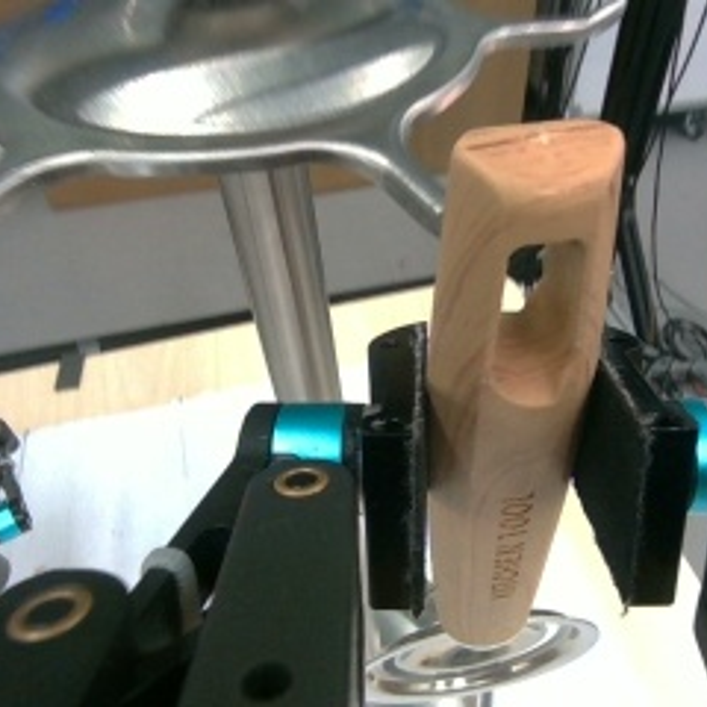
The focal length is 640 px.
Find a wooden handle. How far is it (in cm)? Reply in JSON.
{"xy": [534, 172], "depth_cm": 7.2}
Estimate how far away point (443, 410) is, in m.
0.09
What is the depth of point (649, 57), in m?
1.15
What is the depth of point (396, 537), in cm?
8.2
